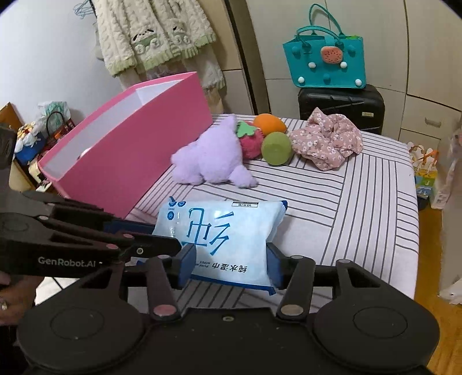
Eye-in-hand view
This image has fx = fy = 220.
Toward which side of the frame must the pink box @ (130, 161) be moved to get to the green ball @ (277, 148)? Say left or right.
Right.
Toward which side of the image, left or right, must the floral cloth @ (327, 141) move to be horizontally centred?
Left.
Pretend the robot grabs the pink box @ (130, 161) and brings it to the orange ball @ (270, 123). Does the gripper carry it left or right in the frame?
Right.
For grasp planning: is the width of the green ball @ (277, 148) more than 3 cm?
Yes.
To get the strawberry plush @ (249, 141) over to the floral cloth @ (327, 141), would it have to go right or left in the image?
Right.
